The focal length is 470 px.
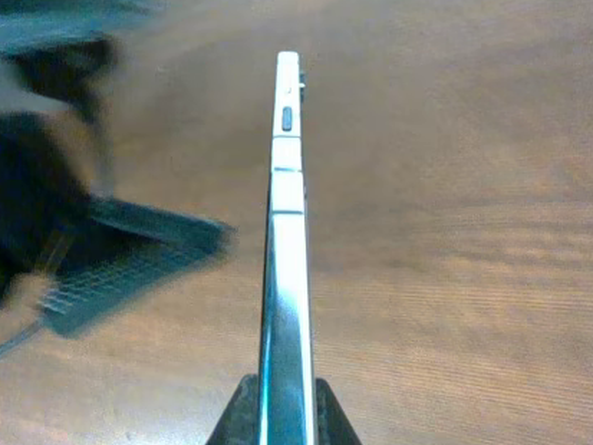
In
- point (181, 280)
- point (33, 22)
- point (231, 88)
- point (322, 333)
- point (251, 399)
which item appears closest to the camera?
point (251, 399)

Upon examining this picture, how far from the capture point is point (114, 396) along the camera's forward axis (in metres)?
0.43

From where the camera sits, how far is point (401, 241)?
0.33m

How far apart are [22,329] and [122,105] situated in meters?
0.30

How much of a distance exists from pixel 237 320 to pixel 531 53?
0.30 meters

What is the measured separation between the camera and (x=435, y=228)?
32.3cm

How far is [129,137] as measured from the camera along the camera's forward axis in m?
0.57

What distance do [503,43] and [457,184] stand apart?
116 millimetres

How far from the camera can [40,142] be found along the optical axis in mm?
190

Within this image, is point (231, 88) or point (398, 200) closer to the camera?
point (398, 200)

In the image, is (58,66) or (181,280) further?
(181,280)

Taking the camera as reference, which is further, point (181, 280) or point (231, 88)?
point (231, 88)

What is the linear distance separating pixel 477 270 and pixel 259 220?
190 mm

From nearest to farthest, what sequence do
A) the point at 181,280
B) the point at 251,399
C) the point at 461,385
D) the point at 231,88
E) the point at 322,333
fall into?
1. the point at 251,399
2. the point at 461,385
3. the point at 322,333
4. the point at 181,280
5. the point at 231,88

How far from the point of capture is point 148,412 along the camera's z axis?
0.40 m

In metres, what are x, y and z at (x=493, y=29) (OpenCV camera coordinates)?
(0.150, -0.147, 0.356)

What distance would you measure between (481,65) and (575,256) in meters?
0.16

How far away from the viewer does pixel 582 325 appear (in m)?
0.26

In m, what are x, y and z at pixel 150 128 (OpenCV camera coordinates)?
(-0.175, -0.112, 0.556)

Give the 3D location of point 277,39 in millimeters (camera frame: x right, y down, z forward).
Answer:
(-20, -192, 490)

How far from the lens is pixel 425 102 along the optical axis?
0.36m

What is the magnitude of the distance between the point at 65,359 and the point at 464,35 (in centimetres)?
49.3

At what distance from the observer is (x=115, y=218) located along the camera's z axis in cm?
20.2
